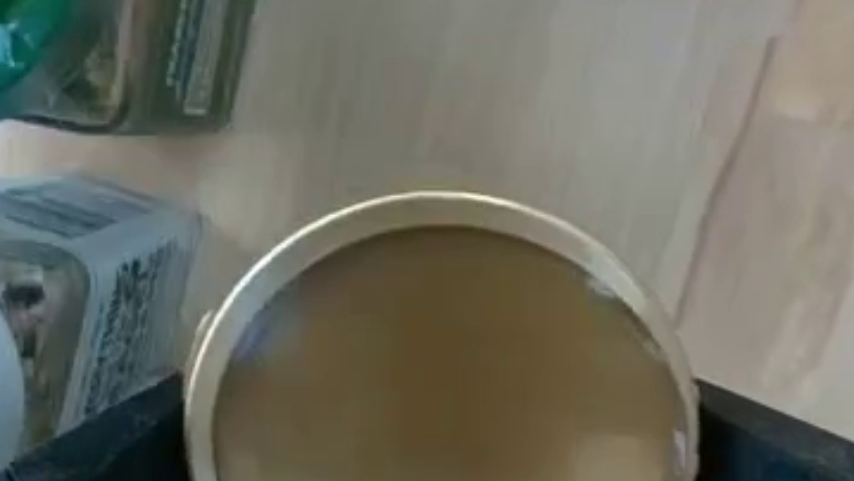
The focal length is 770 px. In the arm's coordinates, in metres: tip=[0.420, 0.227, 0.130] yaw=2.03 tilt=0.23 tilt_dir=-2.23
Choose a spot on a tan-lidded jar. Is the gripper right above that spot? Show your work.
Tan-lidded jar: at (446, 391)
Going straight down, the gripper lands at: (423, 402)
Offset right in the image: about 0.003 m
Offset up in the image: about 0.009 m
Image right, in the arm's axes = (cos(yaw), sin(yaw)) = (cos(2.03), sin(2.03)) = (-0.443, 0.896)
Image up, in the arm's axes = (-sin(yaw), cos(yaw)) = (-0.896, -0.443)
Move = offset right * image right + offset up * image up = 0.003 * (-0.443, 0.896) + 0.009 * (-0.896, -0.443) = (-0.009, -0.001) m
Target = tip + move = (0.420, 0.227) + (-0.009, -0.001) = (0.411, 0.226) m
Length of the move = sqrt((-0.009)^2 + (-0.001)^2) = 0.009 m
Lined up (within 0.02 m)? 0.009 < 0.02, so yes
